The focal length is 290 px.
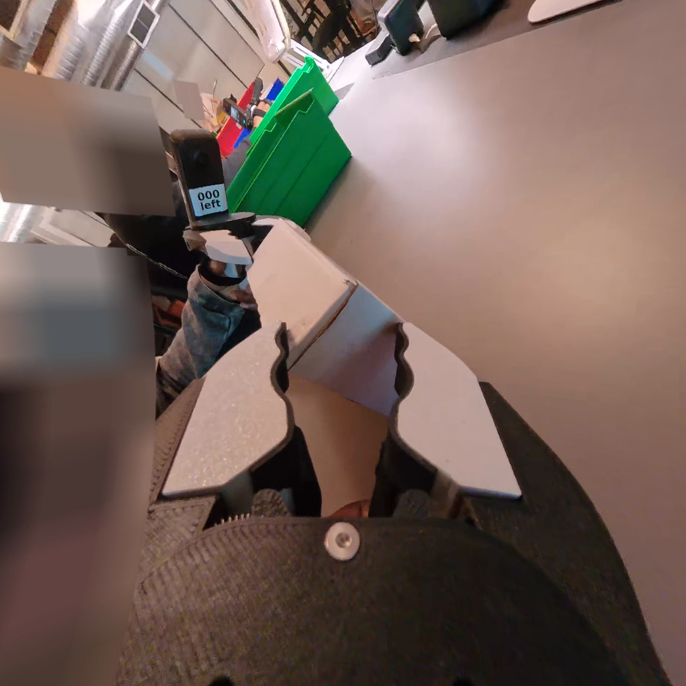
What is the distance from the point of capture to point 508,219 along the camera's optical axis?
0.212m

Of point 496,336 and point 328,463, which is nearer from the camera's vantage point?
point 496,336

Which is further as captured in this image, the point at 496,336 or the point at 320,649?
the point at 496,336

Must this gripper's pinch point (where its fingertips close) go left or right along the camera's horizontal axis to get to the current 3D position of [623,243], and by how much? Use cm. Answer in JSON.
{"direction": "right", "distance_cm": 15.1}

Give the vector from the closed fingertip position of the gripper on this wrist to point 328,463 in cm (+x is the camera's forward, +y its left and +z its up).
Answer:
(8.7, 1.1, -10.5)

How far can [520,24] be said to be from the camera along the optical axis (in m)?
0.304

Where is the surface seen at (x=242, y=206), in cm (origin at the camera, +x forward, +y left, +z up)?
(43.3, 15.2, 20.5)

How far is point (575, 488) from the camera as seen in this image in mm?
62

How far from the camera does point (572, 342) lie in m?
0.152

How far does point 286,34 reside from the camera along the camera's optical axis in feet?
2.699

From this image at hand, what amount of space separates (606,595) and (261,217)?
1.201 ft

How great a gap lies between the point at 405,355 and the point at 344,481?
0.492 feet

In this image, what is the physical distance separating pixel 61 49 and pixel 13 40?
1.456 meters

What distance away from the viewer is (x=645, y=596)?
104 millimetres

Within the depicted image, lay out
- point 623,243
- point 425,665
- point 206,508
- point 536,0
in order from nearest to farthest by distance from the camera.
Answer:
point 425,665, point 206,508, point 623,243, point 536,0

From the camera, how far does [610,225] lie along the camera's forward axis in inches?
6.41

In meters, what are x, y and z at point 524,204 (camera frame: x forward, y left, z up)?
(0.208, -0.131, 0.100)

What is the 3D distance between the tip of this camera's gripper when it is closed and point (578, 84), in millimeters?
271

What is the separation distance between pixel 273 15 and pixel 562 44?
3.201ft

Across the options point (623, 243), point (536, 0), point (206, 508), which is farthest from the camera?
point (536, 0)

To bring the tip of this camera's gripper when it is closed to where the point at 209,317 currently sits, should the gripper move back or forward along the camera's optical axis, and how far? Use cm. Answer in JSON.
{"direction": "forward", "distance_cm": 24.9}

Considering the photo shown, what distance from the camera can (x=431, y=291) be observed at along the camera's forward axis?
0.769 feet

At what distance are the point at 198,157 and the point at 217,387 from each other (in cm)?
30.8

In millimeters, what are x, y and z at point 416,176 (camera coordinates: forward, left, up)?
(320, -82, 185)

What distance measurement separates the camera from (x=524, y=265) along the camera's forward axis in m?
0.188

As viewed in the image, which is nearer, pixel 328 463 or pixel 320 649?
pixel 320 649

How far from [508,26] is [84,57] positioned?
6551 mm
